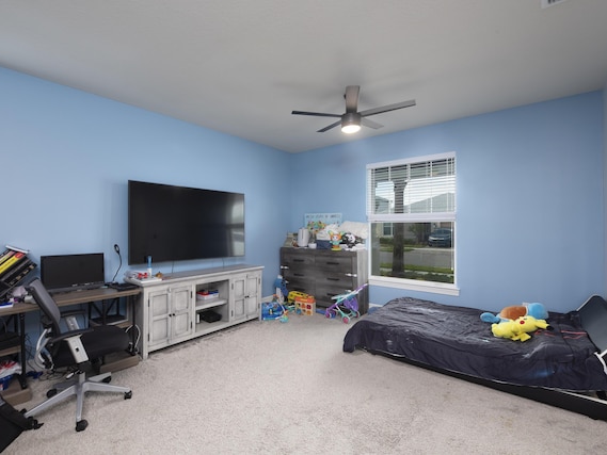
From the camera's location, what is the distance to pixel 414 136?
4.23 meters

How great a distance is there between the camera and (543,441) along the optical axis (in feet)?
6.14

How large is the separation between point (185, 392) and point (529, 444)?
2.38m

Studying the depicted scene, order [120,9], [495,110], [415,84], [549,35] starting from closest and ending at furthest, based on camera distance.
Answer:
[120,9] → [549,35] → [415,84] → [495,110]

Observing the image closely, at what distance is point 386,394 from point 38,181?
143 inches

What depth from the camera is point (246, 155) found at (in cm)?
465

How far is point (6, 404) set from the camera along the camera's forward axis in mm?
1832

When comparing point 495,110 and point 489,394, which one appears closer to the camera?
point 489,394

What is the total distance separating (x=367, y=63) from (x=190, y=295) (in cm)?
296

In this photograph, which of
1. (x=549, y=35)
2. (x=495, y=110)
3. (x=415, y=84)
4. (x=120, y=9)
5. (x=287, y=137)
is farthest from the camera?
(x=287, y=137)

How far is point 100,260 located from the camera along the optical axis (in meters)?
2.89

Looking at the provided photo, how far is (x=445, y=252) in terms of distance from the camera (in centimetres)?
412

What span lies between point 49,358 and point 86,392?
59cm

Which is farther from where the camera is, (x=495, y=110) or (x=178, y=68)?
(x=495, y=110)

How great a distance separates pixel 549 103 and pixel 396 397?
11.6 ft

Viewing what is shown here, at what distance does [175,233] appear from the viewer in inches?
138

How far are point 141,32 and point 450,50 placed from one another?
7.73 ft

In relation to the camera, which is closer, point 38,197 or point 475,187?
point 38,197

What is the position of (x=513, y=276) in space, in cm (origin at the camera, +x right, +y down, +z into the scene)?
(249, 58, 359)

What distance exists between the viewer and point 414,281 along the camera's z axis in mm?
4277

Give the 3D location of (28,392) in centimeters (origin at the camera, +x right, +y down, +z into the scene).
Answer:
(-212, 127, 214)

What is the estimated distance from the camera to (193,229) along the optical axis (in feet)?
12.1

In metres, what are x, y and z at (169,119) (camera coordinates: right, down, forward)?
(-1.71, -1.37, 3.62)
